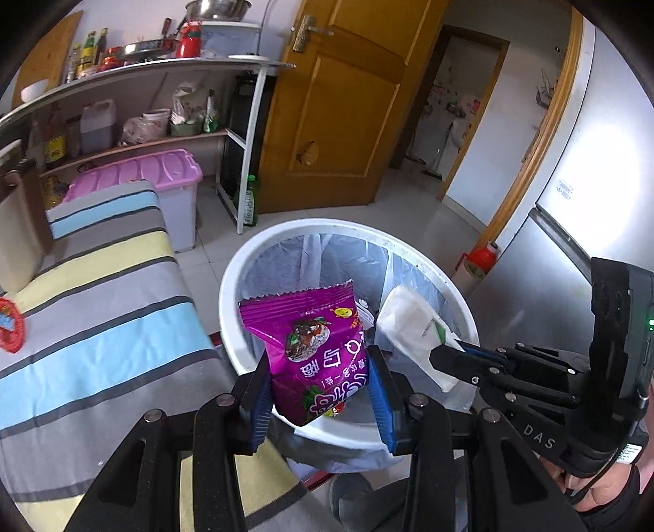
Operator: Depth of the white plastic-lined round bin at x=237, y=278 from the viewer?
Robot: 19.3 cm
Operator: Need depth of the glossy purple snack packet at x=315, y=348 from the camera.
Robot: 9.7 cm
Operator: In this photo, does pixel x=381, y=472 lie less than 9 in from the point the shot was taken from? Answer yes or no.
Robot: no
